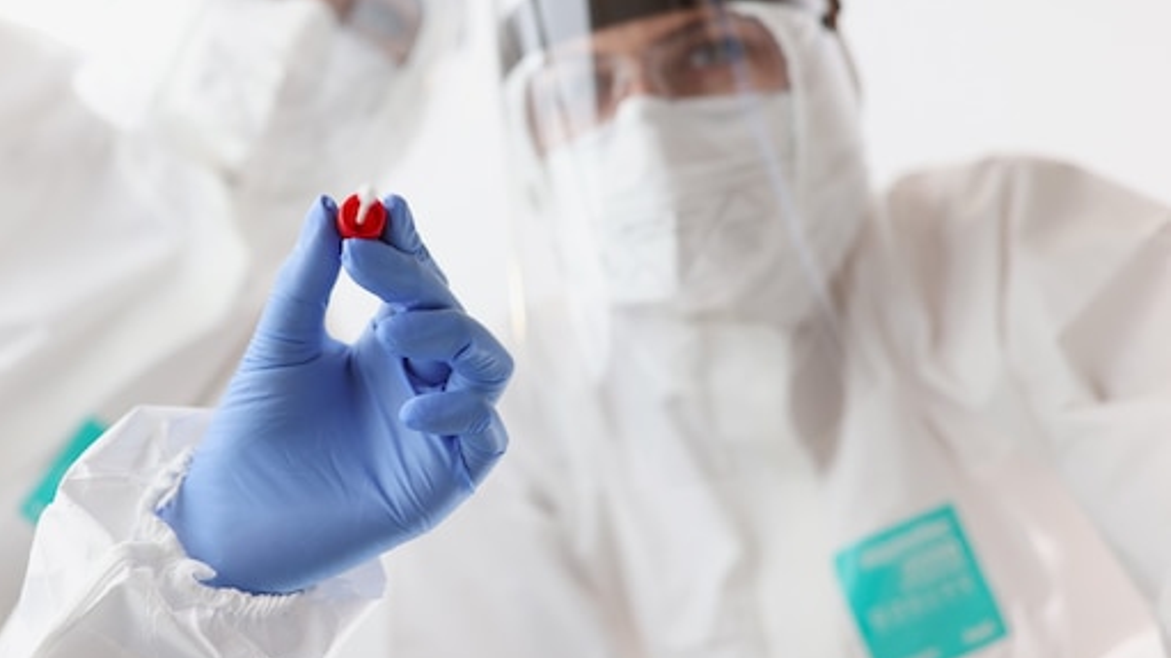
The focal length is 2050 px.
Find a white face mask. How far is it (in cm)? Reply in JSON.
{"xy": [711, 202], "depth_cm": 112.4}
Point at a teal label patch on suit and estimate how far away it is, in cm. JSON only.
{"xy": [920, 597], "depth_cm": 107.2}
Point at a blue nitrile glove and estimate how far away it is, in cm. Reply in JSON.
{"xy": [344, 418], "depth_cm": 90.3}
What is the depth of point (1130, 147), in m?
1.363
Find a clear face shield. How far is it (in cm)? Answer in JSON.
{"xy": [292, 14], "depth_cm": 125.8}
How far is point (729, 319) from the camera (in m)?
1.144
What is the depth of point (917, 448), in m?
1.108
